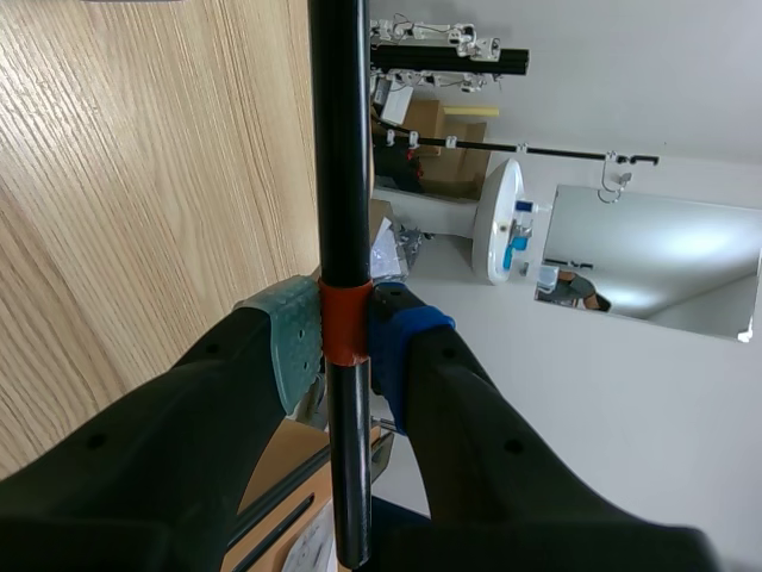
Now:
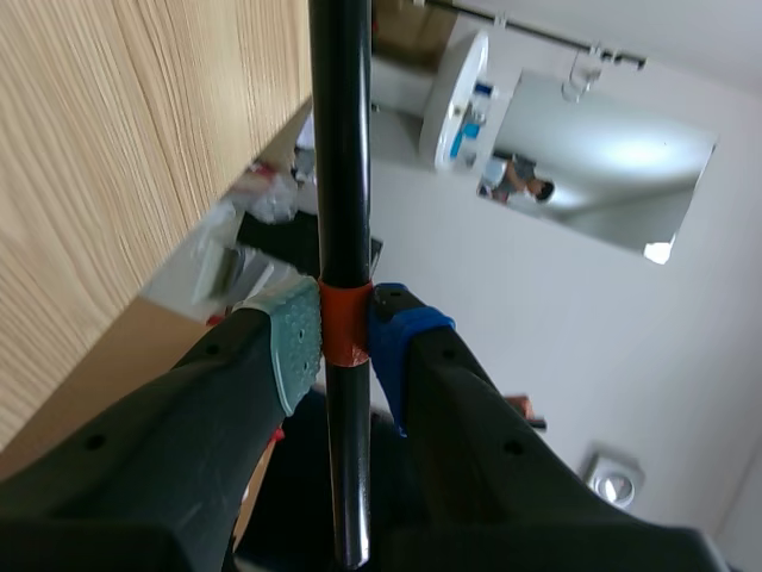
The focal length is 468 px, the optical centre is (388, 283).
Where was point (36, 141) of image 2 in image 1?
[211, 240]
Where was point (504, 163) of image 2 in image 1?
[556, 268]
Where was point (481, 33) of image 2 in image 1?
[511, 161]
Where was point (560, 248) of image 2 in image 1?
[630, 341]
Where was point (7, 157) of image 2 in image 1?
[200, 248]
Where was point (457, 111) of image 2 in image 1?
[503, 228]
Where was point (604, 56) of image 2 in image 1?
[619, 160]
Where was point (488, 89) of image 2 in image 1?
[529, 206]
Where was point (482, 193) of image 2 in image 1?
[541, 299]
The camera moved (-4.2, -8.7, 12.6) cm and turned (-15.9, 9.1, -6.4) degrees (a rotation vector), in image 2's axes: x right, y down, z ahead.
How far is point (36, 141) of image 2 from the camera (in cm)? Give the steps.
In image 1: (211, 240)
Lens distortion: small
Without the rotation = (211, 240) rotated by (15.9, -9.1, 6.4) degrees = (116, 64)
Disparity in x = 116 - 36 = 80 px
Pixels from centre = 116 - 388 = -272 px
Depth = (focal length * move right - pixels from centre * move ahead) / disparity = (468 * (-4.2) - (-272) * 12.6) / 80 = (-1965.6 - (-3427.2)) / 80 = 1461.6 / 80 = 18.3 cm
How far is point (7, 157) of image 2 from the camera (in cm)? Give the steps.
In image 1: (200, 248)
Lens distortion: small
Without the rotation = (200, 248) rotated by (15.9, -9.1, 6.4) degrees = (103, 72)
Disparity in x = 103 - 7 = 96 px
Pixels from centre = 103 - 388 = -285 px
Depth = (focal length * move right - pixels from centre * move ahead) / disparity = (468 * (-4.2) - (-285) * 12.6) / 96 = (-1965.6 - (-3591)) / 96 = 1625.4 / 96 = 16.9 cm
